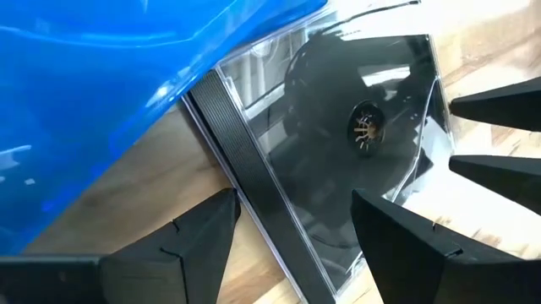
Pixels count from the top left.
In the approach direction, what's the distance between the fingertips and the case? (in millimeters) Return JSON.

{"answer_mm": 32}

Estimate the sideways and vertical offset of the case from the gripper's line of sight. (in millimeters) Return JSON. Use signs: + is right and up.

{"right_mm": 11, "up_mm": 33}

